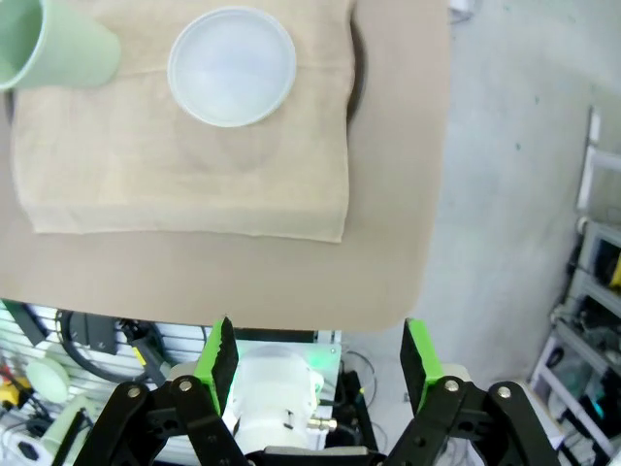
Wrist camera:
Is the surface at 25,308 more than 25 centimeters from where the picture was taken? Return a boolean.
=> true
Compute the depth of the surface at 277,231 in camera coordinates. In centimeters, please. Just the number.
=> 39.3
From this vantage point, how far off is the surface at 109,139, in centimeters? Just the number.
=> 33.6
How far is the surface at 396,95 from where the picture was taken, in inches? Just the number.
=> 14.0
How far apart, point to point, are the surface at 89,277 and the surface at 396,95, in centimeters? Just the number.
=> 43.5
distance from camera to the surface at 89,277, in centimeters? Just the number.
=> 39.4
